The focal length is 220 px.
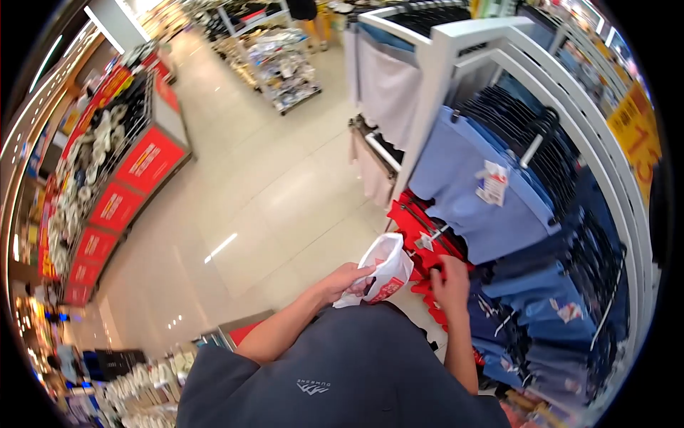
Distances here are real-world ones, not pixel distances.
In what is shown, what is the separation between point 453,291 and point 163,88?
9.324 ft

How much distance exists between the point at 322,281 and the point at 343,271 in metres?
0.052

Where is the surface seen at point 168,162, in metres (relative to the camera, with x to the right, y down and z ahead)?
(-1.551, -0.468, 1.609)

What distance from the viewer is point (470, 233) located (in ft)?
1.544

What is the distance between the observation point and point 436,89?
0.910 feet

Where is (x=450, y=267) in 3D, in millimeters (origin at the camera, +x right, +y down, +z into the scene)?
(260, 122, 421)

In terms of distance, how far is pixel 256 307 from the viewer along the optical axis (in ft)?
5.460

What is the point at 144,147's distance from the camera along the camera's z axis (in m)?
1.300

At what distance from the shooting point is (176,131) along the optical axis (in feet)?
4.975

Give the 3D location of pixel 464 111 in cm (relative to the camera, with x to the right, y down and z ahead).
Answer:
(22.0, -16.7, 28.8)

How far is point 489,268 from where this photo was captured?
0.526 metres

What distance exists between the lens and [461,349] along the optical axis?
32.1 cm

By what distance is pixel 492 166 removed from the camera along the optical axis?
0.291 m

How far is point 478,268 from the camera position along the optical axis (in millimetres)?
546
